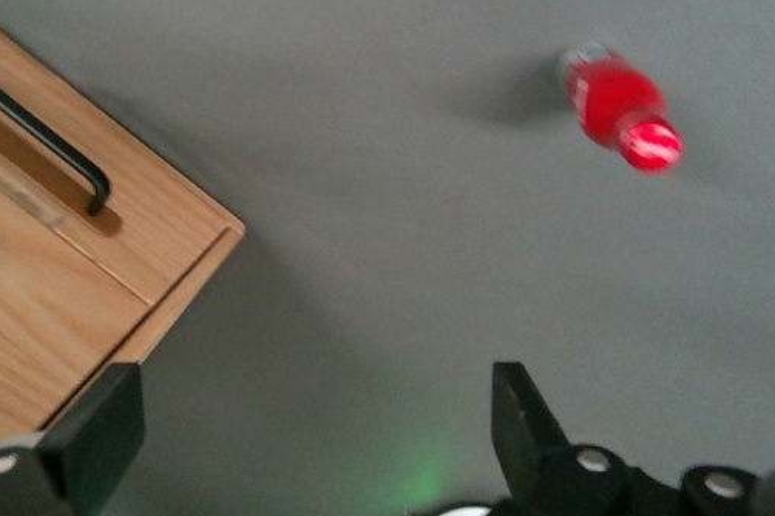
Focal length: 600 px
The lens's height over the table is 51.0 cm.
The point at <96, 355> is 23.7 cm above the table.
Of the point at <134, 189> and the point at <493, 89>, the point at <134, 189> is higher.
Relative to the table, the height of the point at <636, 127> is 18.0 cm.
